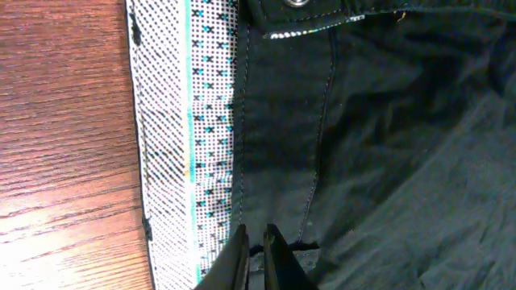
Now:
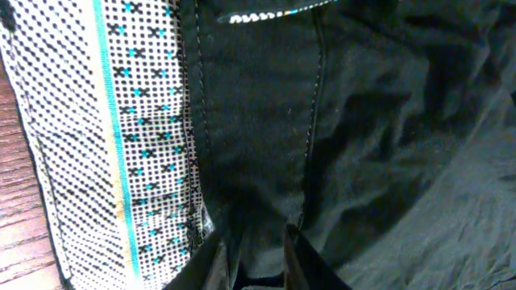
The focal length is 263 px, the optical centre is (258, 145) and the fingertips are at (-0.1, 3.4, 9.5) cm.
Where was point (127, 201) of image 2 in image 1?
[192, 164]
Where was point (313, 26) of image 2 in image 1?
[328, 42]
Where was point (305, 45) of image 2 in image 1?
[321, 55]
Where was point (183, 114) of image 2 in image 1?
[234, 103]
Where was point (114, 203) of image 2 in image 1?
[184, 164]
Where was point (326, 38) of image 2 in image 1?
[337, 50]
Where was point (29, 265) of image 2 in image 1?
[124, 206]
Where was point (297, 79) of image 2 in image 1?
[313, 79]
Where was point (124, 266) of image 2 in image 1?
[185, 214]
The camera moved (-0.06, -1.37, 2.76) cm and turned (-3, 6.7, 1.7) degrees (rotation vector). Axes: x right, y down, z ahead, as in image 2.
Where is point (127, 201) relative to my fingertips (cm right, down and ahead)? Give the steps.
In image 1: (192, 164)
Lens distortion: small
Corrected for the turn = (192, 164) rotated by (3, -6.7, -1.7) degrees = (159, 153)
Parallax in y = 153 - 201 = -48 px
Pixels from centre = 153 - 145 = 8 px
Depth = (focal length * move down - pixels from centre * move ahead) / parallax = (263 * (-1.37) - 8 * 2.76) / (-48) = (-360.31 - 22.08) / (-48) = -382.39 / (-48) = 8.0 cm
Right of the camera = (x - centre x) * depth / focal length = (127 - 258) * 8.0 / 263 = -4.0 cm
Down from the camera = (y - centre y) * depth / focal length = (201 - 145) * 8.0 / 263 = 1.7 cm
From the fingertips = (right, down, depth) - fingertips = (-4.0, 1.7, 8.0) - (-0.1, 3.4, 9.5) = (-3.9, -1.7, -1.5) cm
Is that point where the fingertips would close? no
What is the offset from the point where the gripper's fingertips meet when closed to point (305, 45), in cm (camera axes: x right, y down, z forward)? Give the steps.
In image 1: (321, 55)
Lens distortion: small, but the parallax is too slight for a reliable depth
Estimated depth ≈ 9.3 cm
Right of the camera = (x - centre x) * depth / focal length = (305 - 258) * 9.3 / 263 = 1.7 cm
Down from the camera = (y - centre y) * depth / focal length = (45 - 145) * 9.3 / 263 = -3.5 cm
From the fingertips = (right, down, depth) - fingertips = (1.7, -3.5, 9.3) - (-0.1, 3.4, 9.5) = (1.8, -6.9, -0.2) cm
Is that point where the fingertips would close? no
